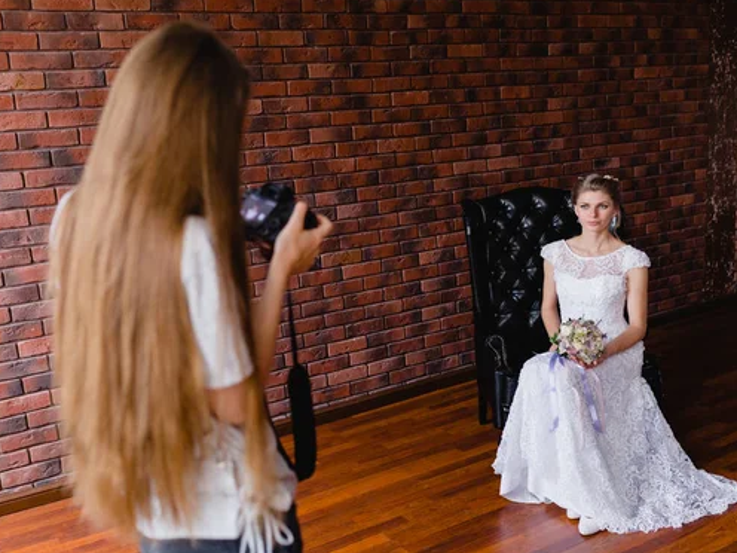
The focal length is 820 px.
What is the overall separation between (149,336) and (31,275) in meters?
2.54

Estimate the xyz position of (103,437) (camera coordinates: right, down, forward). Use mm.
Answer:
(-378, 230, 1152)

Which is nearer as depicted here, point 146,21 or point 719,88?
point 146,21

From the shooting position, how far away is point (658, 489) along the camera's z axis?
3.20 m

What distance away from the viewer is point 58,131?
3.36 metres

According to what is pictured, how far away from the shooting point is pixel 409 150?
4.35 meters

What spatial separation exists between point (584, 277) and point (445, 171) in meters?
1.27

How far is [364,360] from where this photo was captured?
4385mm

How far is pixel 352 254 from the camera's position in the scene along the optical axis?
4254 mm

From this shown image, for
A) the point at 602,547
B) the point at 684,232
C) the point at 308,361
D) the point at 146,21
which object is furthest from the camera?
the point at 684,232

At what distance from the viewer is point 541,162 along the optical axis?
486 centimetres

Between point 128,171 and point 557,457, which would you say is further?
point 557,457

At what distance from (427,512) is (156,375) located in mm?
2307

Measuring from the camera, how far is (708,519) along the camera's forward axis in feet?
10.0

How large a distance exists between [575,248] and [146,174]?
2771mm

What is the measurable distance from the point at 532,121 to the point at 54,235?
3.90m

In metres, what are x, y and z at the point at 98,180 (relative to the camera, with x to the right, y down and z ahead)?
(-0.38, -0.13, 1.13)

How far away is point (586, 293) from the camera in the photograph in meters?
3.45

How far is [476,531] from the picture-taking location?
305cm

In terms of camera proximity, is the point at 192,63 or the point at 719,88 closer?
the point at 192,63

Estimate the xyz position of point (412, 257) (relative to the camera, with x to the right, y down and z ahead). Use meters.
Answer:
(0.24, -0.10, 4.46)

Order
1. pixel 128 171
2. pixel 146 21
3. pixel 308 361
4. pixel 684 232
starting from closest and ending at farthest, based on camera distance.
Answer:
pixel 128 171
pixel 146 21
pixel 308 361
pixel 684 232

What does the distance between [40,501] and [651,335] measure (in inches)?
152
